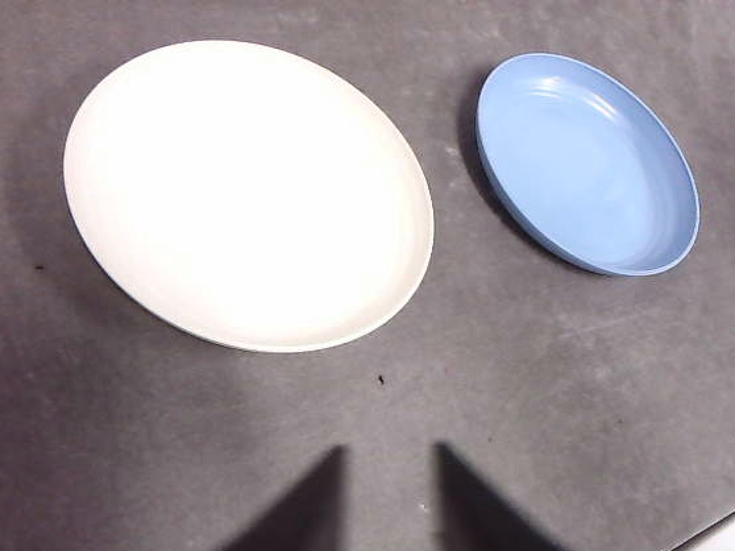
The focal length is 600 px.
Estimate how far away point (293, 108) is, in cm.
38.8
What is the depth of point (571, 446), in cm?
37.4
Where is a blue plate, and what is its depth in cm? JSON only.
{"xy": [586, 157], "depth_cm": 48.9}
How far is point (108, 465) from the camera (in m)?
0.27
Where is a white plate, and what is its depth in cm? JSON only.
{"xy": [244, 190], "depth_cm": 35.3}
